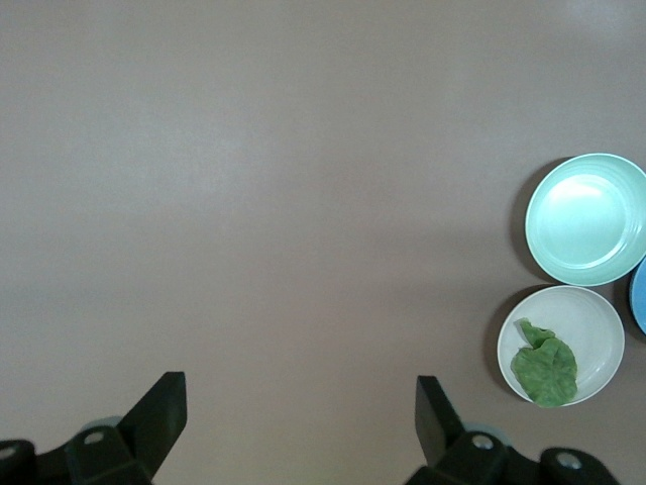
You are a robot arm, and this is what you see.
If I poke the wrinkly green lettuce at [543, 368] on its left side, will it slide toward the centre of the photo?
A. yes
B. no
B
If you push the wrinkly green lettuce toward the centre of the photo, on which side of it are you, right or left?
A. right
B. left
A
